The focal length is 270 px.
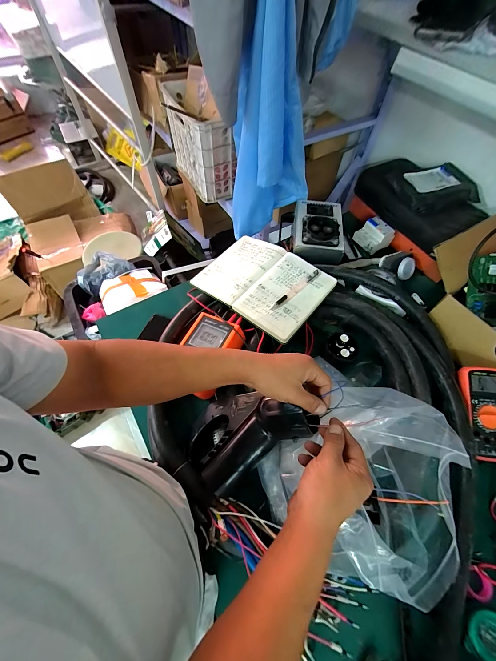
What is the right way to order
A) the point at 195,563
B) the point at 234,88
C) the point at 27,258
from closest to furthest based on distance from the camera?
the point at 195,563 < the point at 234,88 < the point at 27,258

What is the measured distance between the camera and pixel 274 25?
43.1cm

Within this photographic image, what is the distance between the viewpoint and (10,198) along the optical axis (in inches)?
58.04

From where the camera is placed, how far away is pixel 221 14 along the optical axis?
0.417m

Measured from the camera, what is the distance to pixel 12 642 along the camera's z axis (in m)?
0.133

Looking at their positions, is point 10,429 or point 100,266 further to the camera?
point 100,266

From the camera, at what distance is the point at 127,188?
7.269ft

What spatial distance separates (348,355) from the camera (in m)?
0.535

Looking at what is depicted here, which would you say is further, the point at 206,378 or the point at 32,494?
the point at 206,378

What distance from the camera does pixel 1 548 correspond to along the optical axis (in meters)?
0.149

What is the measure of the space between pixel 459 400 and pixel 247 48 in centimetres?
75.9

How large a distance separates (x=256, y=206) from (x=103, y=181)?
210.8 centimetres

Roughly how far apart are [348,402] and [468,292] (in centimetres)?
41.9

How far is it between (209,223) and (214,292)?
50.29 inches

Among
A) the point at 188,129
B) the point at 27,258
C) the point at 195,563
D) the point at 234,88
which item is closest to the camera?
the point at 195,563

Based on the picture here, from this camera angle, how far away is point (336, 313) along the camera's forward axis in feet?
2.019

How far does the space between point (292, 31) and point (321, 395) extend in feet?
1.954

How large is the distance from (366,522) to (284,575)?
166 millimetres

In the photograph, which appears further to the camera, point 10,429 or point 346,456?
point 346,456

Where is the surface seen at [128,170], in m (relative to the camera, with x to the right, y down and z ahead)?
(-0.991, -1.326, 2.194)

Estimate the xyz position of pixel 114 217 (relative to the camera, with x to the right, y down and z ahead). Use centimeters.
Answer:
(-87.0, -73.7, 172.8)

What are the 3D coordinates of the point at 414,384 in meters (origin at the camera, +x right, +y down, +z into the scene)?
(0.326, 0.107, 0.519)

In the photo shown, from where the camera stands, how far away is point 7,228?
188.6cm
